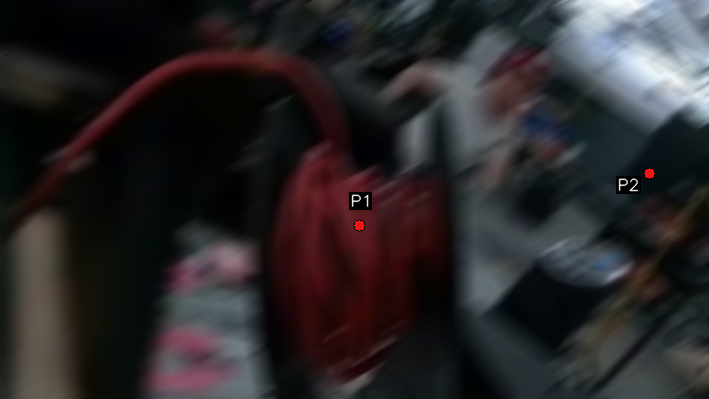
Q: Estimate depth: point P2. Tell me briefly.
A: 2.49 m from the camera.
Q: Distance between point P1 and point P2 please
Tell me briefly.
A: Close to 2.74 m.
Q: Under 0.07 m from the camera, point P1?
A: no
